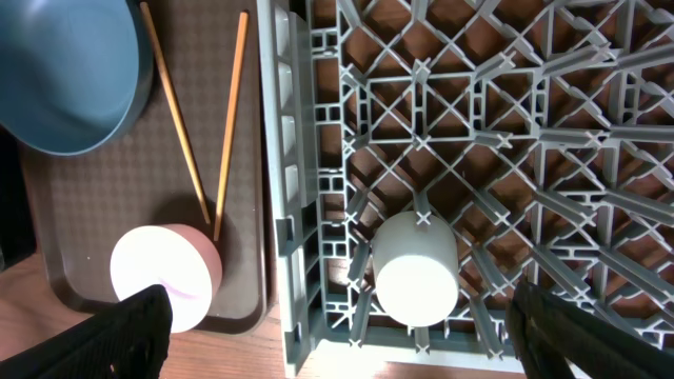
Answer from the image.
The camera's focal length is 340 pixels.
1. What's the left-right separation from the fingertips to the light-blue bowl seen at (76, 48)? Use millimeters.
Left: 289 mm.
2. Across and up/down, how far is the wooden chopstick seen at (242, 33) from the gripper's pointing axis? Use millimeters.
Left: 92 mm / up: 71 mm.
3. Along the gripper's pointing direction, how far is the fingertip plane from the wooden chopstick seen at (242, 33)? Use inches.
11.7 in.
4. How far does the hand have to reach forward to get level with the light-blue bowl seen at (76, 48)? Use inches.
13.1 in.
